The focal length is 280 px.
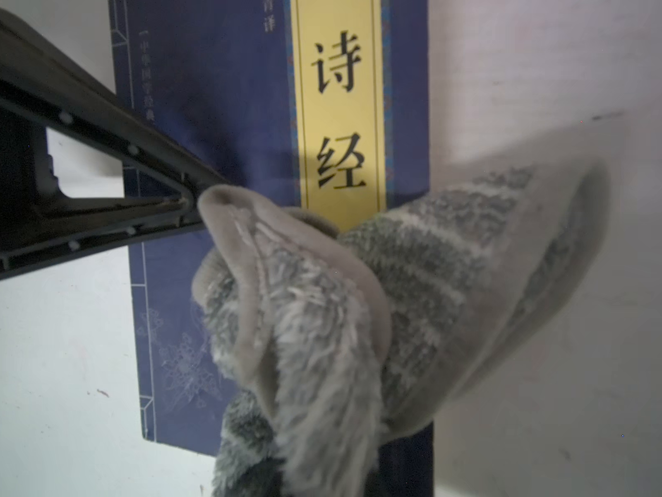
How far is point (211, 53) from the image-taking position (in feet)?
0.353

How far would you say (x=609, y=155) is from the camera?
0.077 m

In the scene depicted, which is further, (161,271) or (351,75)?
(161,271)

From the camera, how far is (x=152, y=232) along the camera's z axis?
0.103m

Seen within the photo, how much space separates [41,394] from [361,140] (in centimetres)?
23.9

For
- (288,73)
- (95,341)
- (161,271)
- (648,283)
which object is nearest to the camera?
(648,283)

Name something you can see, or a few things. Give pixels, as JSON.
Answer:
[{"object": "grey fluffy cloth", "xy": [352, 322]}]

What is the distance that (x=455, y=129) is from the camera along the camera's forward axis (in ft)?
0.284

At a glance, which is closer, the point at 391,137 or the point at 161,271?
the point at 391,137

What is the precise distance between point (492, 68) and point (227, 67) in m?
0.092

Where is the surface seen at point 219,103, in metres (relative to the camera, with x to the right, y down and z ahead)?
(-0.045, -0.054, 0.108)

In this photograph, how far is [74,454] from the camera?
161 millimetres

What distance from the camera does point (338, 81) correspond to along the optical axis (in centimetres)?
9.2

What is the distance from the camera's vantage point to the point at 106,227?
9.4 cm

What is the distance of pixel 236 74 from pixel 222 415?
0.434 feet

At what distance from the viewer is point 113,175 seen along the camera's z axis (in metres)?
0.128

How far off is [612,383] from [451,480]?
2.23 inches

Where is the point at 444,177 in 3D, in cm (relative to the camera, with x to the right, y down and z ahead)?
(3.5, -2.1, 8.9)
